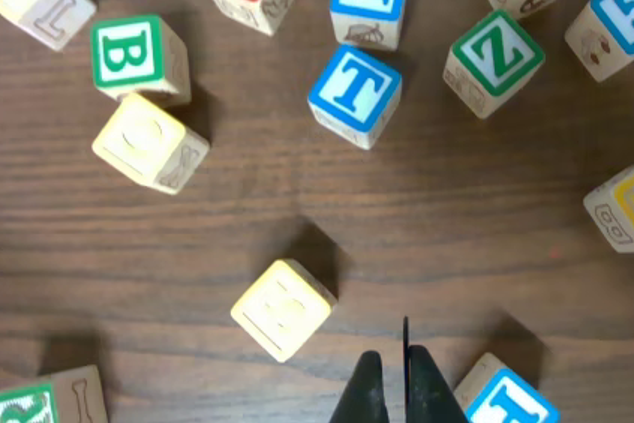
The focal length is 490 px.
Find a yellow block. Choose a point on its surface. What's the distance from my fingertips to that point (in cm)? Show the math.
Where the fingertips would meet: pixel (380, 392), depth ≈ 9.5 cm
Yellow block: pixel (282, 311), depth ≈ 19.3 cm
Ahead = object depth - fingertip depth = 19.3 - 9.5 = 9.8 cm
Right of the fingertips ≈ -3.9 cm
Down from the fingertips ≈ 0.4 cm
Distance = sqrt(ahead^2 + right^2 + down^2) = sqrt(9.8^2 + (-3.9)^2 + 0.4^2) = 10.6 cm
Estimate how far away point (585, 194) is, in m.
0.228
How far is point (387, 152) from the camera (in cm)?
23.0
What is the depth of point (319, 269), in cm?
22.5
